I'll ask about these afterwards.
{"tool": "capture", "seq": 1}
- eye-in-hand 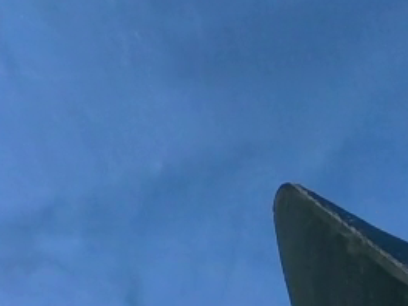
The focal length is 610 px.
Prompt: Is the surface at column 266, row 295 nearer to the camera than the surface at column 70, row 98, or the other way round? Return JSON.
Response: {"answer": "surface at column 70, row 98"}

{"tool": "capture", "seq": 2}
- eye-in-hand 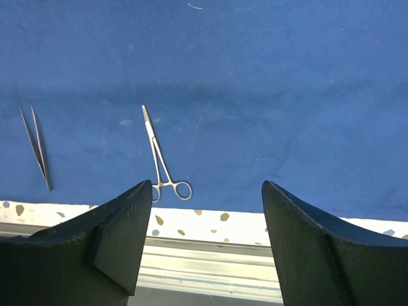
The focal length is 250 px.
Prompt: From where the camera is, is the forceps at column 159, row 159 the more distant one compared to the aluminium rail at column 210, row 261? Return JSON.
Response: {"answer": false}

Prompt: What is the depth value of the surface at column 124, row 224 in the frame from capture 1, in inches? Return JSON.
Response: {"answer_in": 10.4}

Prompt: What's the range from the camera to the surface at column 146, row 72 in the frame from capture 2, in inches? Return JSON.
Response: {"answer_in": 11.7}

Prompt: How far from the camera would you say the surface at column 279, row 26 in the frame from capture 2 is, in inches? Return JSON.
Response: {"answer_in": 10.3}

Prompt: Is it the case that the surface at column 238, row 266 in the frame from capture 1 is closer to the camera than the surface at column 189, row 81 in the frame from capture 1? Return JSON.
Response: {"answer": false}

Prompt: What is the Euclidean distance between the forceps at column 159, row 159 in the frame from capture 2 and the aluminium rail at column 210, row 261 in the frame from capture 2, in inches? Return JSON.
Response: {"answer_in": 7.3}

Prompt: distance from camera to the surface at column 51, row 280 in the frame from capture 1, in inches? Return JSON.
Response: {"answer_in": 11.4}

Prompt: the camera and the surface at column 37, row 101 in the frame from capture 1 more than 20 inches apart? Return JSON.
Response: {"answer": false}

